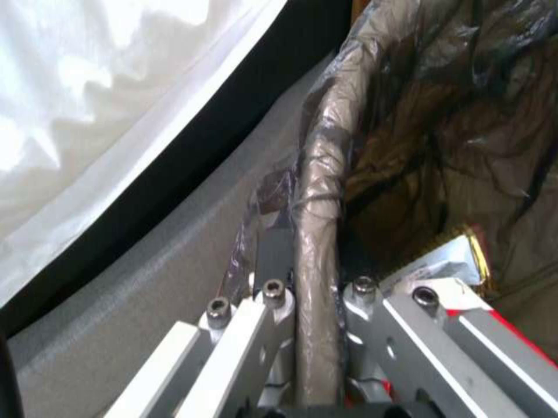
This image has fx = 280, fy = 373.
Camera-to-spot at pixel (170, 221) range?
roughly 43.2 cm
What's the depth of the spot at pixel (119, 348) in this frame?
roughly 42.1 cm
I'd like the distance from the camera to the spot at pixel (167, 296).
roughly 44.0 cm
